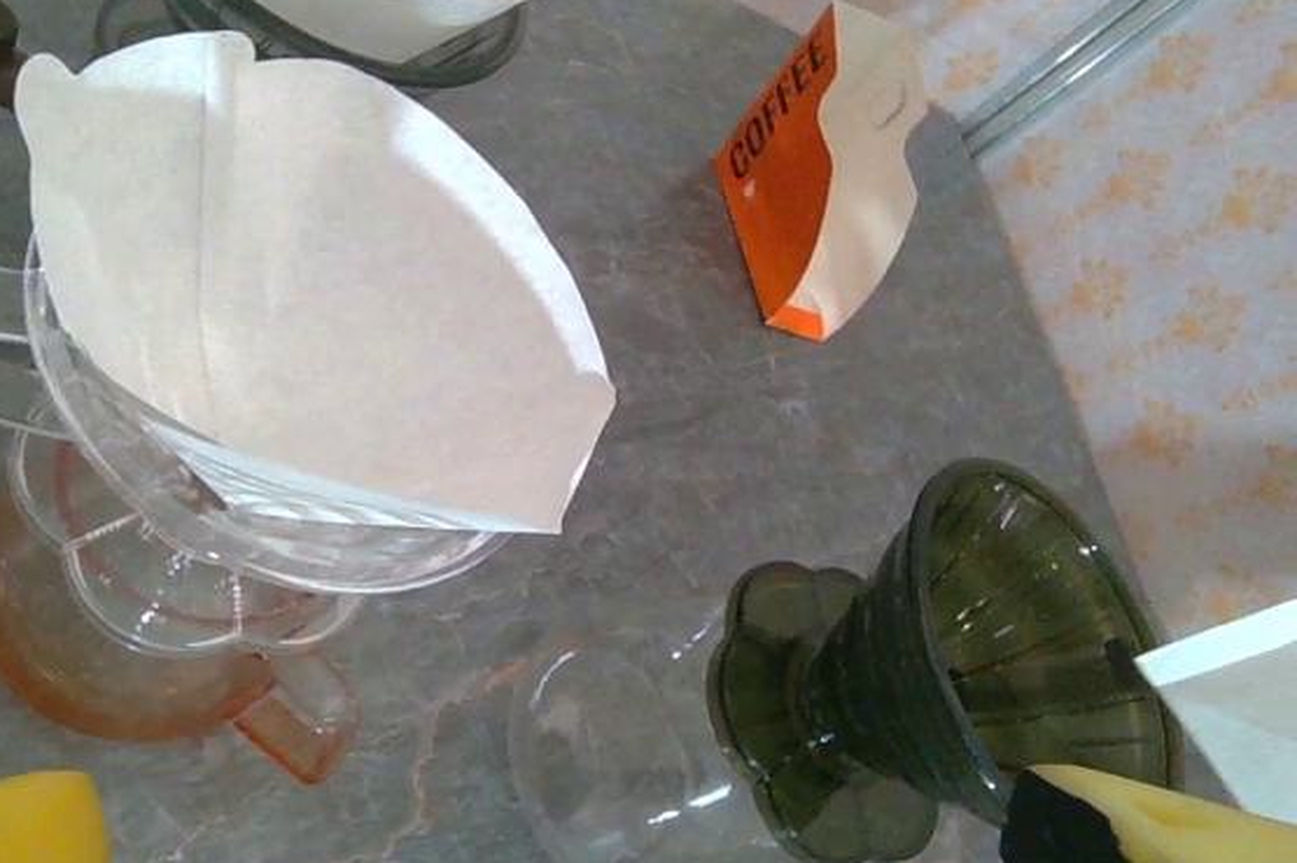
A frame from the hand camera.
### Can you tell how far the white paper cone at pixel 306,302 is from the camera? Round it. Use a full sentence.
The estimated depth of the white paper cone at pixel 306,302 from the camera is 16 centimetres.

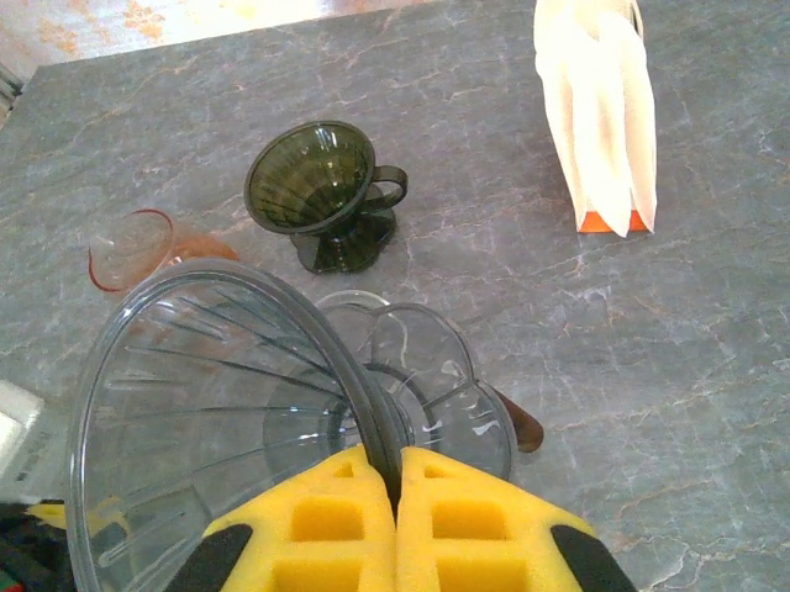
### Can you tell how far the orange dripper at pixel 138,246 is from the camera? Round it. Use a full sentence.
The estimated depth of the orange dripper at pixel 138,246 from the camera is 37 centimetres.

